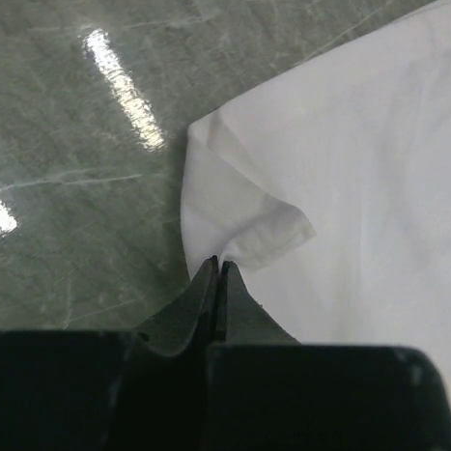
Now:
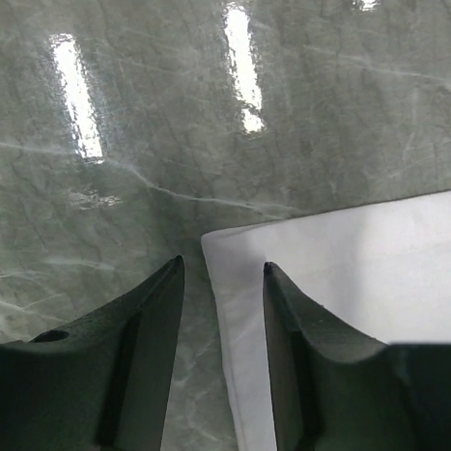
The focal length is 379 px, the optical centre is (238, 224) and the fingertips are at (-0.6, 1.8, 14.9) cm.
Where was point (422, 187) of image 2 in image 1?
[194, 114]
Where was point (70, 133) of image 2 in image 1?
out of view
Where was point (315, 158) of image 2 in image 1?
[87, 121]
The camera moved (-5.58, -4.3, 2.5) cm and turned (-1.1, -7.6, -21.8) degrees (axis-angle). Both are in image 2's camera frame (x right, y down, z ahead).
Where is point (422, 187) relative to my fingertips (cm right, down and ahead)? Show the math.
In image 1: (194, 114)
Lens distortion: small
With the camera's turn undone = (194, 114) rotated by (1.1, 7.6, 21.8) degrees = (289, 107)
Shift in x = 289 − 422 = -133 px
Pixels from centre = 289 − 238 = 51 px
Depth = (focal length × move right − pixels from centre × move ahead) ÷ shift = (379 × (-5.58) − 51 × 2.5) ÷ (-133) = (-2114.82 − 127.5) ÷ (-133) = -2242.32 ÷ (-133) = 16.9 cm
Right of the camera = (x − centre x) × depth ÷ focal length = (422 − 238) × 16.9 ÷ 379 = 8.2 cm
Down from the camera = (y − centre y) × depth ÷ focal length = (187 − 224) × 16.9 ÷ 379 = -1.6 cm
From the fingertips = (right, down, depth) − fingertips = (8.2, -1.6, 16.9) − (-0.6, 1.8, 14.9) = (8.8, -3.4, 2.0) cm
If I closed now, would that point be between the fingertips? no
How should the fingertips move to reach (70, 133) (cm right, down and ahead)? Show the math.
In image 1: out of view, so can't triangulate
Depth ≈ 14.0 cm
Right of the camera = (x − centre x) × depth ÷ focal length = (70 − 238) × 14.0 ÷ 379 = -6.2 cm
Down from the camera = (y − centre y) × depth ÷ focal length = (133 − 224) × 14.0 ÷ 379 = -3.4 cm
From the fingertips = (right, down, depth) − fingertips = (-6.2, -3.4, 14.0) − (-0.6, 1.8, 14.9) = (-5.6, -5.2, -0.9) cm
If I closed now, would that point be between the fingertips? no
